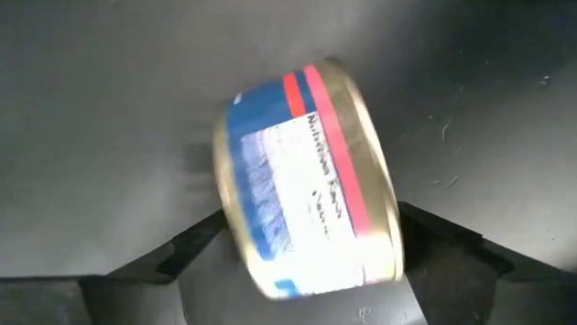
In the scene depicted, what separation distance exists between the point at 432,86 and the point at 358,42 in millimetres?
48

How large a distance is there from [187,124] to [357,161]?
113mm

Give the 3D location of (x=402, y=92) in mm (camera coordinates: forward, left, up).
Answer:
(164, -63, 39)

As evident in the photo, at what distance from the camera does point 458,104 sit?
167 millimetres

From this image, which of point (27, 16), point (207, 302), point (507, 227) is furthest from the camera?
point (507, 227)

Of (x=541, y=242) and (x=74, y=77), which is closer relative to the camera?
(x=74, y=77)

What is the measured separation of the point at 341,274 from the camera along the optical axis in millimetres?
84

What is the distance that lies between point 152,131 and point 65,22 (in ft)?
0.218

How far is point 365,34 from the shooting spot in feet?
0.516

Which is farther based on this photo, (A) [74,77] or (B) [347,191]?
(A) [74,77]

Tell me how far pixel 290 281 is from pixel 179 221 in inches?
4.23

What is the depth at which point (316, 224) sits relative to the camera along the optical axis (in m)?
0.080

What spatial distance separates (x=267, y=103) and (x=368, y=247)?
50 mm

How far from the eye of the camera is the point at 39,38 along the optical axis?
0.151 meters

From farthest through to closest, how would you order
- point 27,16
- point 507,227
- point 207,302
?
point 507,227 > point 27,16 > point 207,302

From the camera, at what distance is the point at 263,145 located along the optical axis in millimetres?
83

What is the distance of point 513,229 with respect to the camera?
18.3 centimetres

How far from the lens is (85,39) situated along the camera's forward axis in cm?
15.1

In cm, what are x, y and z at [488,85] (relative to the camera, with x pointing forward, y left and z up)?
(16.6, -11.3, 4.4)

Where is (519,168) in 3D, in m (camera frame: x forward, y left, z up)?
(0.176, -0.140, -0.004)

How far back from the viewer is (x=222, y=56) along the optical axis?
0.156 meters

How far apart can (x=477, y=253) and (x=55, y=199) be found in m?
0.200

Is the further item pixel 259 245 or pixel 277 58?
pixel 277 58
